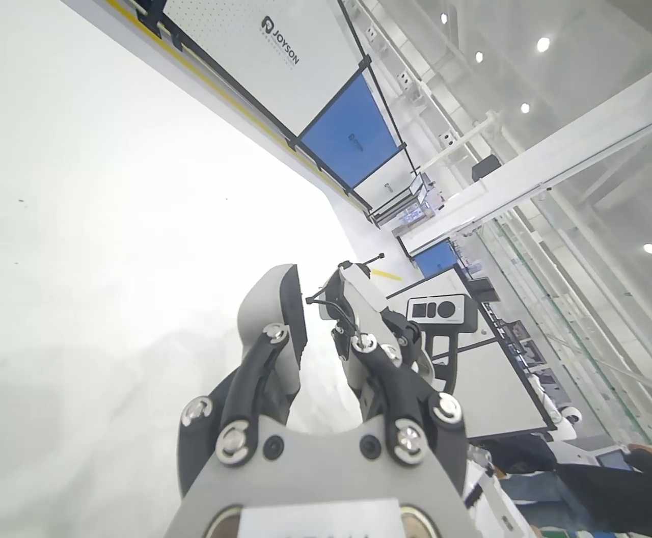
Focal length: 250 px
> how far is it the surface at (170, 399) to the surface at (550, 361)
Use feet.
18.7
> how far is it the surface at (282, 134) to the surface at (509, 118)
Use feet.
10.9
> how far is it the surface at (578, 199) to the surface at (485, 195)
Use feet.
5.1
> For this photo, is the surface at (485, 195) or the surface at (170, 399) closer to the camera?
surface at (170, 399)
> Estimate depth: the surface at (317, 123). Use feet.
7.5
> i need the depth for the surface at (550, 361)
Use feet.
12.8
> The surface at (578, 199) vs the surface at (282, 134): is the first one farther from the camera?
Yes.
